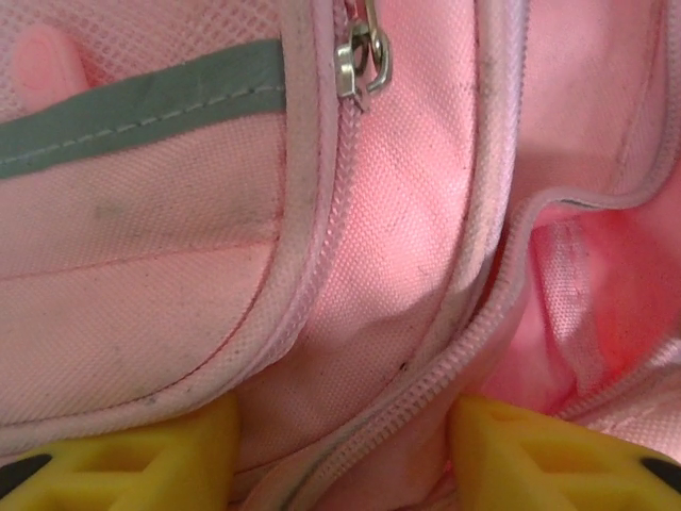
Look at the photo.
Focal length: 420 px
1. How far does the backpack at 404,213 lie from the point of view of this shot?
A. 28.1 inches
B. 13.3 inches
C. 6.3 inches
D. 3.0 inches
D.
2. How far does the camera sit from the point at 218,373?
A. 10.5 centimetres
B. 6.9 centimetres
B.
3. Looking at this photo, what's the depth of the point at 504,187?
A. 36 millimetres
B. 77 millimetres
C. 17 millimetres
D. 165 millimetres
B.
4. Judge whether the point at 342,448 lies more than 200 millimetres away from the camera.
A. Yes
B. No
B.
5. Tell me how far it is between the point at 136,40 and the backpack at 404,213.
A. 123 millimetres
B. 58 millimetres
B.
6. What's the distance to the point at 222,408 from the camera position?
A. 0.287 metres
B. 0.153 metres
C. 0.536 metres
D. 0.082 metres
D.
